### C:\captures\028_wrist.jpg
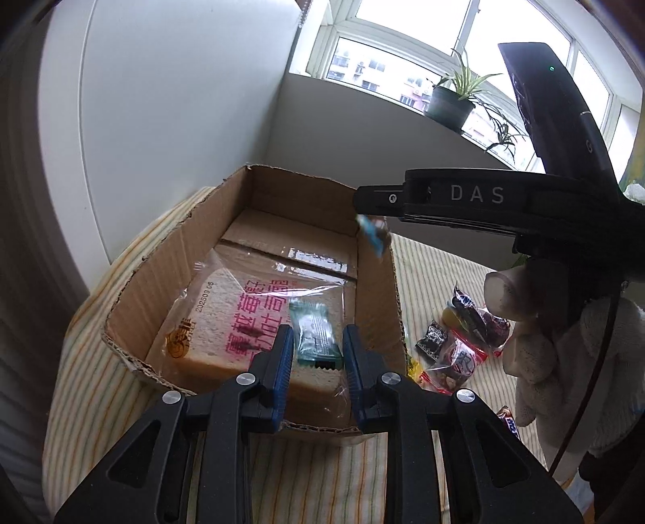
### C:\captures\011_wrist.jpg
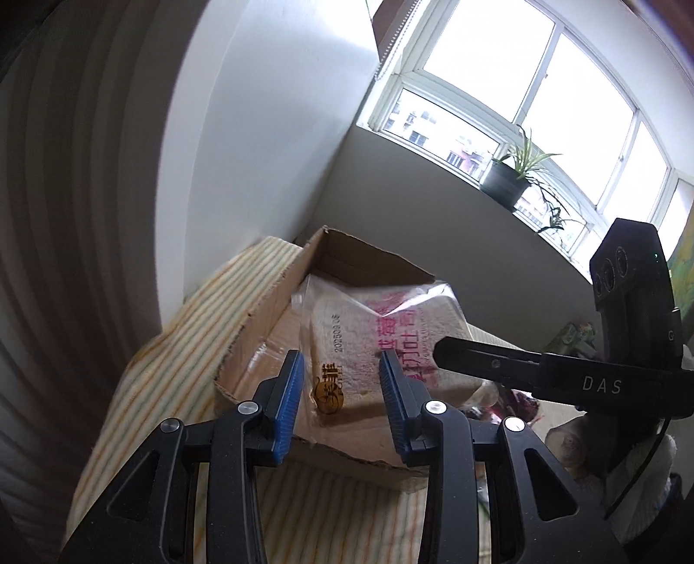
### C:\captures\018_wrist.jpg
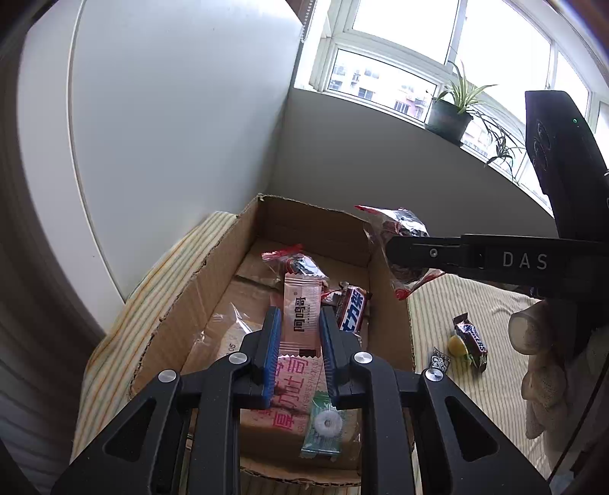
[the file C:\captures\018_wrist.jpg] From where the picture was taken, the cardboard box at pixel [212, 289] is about 19.4 cm away.
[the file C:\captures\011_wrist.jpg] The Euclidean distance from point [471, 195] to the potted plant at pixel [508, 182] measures 13.3 cm.
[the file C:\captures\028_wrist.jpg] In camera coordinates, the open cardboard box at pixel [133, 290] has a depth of 11.9 cm.
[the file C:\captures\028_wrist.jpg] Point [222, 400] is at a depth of 6.7 cm.
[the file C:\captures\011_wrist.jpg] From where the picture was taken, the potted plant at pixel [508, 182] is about 63.5 cm away.
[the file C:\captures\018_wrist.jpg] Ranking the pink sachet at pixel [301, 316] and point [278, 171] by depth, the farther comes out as point [278, 171].
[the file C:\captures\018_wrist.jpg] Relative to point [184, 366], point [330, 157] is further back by 49.9 cm.
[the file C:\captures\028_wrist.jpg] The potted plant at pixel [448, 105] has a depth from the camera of 53.9 cm.
